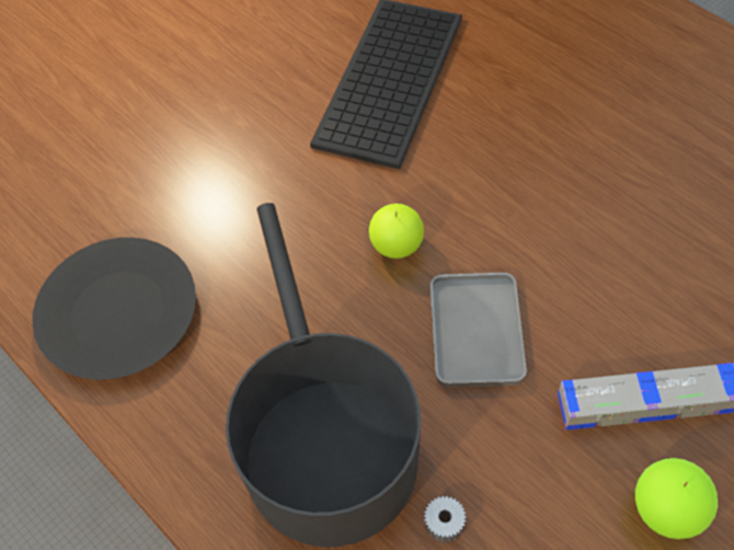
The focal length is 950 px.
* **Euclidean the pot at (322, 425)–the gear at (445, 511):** 17.2 cm.
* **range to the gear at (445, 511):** 100.9 cm.
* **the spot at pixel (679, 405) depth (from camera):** 104.4 cm.
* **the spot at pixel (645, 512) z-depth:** 97.3 cm.
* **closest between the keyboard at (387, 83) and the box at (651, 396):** The box.
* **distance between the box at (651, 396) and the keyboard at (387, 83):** 57.4 cm.
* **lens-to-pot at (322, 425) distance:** 108.3 cm.
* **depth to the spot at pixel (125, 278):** 120.2 cm.
